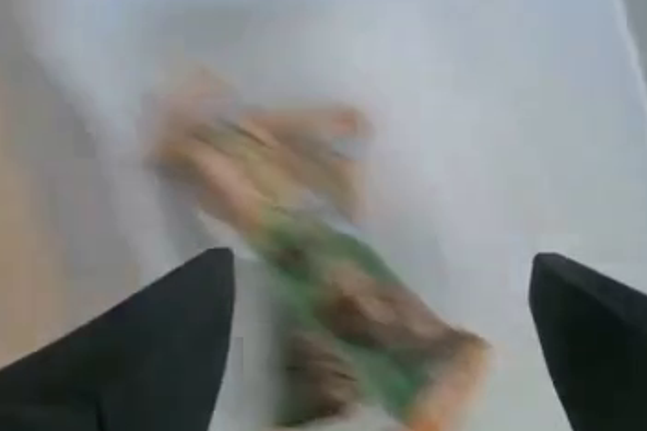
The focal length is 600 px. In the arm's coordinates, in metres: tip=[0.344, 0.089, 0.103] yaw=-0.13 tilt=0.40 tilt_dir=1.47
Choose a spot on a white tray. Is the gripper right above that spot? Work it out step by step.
White tray: at (432, 15)
Going straight down, the gripper lands at: (365, 250)
Gap right in the picture ≈ 0.026 m
Gap up in the picture ≈ 0.086 m
Picture right, in the arm's axes = (cos(yaw), sin(yaw)) = (cos(-0.13), sin(-0.13)) = (0.992, -0.130)
Picture up, in the arm's axes = (-sin(yaw), cos(yaw)) = (0.130, 0.992)
Move = gap right × picture right + gap up × picture up = 0.026 × (0.992, -0.130) + 0.086 × (0.130, 0.992) = (0.037, 0.082) m
Target = tip + move = (0.344, 0.089) + (0.037, 0.082) = (0.381, 0.171) m
Length of the move = √(0.037² + 0.082²) = 0.090 m
Lined up (within 0.02 m)? 0.090 ≥ 0.02, so no
